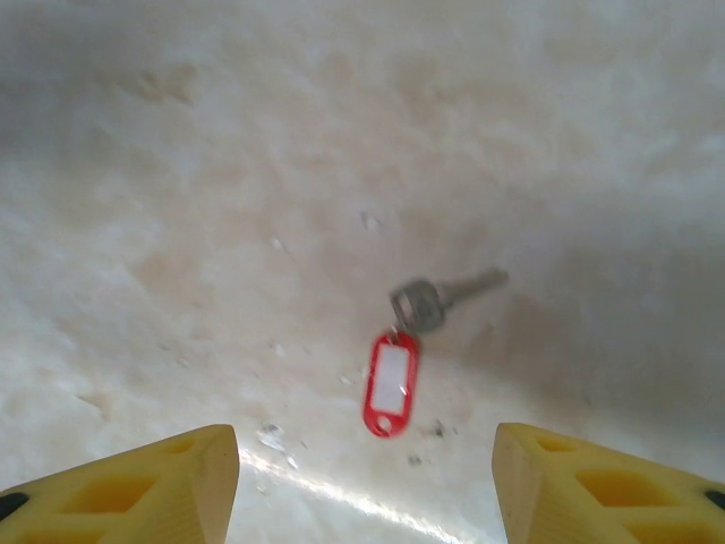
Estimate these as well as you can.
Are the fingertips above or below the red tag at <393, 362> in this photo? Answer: below
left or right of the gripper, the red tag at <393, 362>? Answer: right
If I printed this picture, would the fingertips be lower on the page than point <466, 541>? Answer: no
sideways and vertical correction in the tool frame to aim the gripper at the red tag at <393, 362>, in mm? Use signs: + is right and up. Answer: 14, -52
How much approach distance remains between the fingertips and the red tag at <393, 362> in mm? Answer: 99
